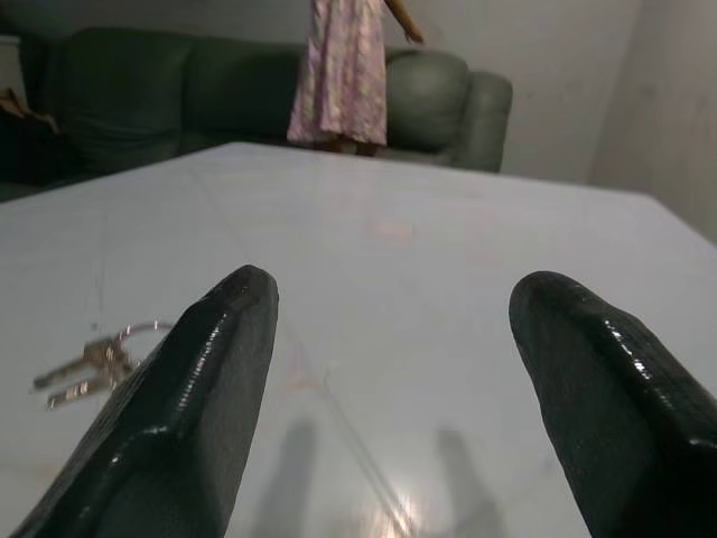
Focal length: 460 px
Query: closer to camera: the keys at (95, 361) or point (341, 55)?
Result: The keys at (95, 361) is nearer the lens.
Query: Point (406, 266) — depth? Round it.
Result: About 17 inches from the camera.
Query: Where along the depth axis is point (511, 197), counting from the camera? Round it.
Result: 31 inches from the camera.
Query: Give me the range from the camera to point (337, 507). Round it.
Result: It's 7 inches away.
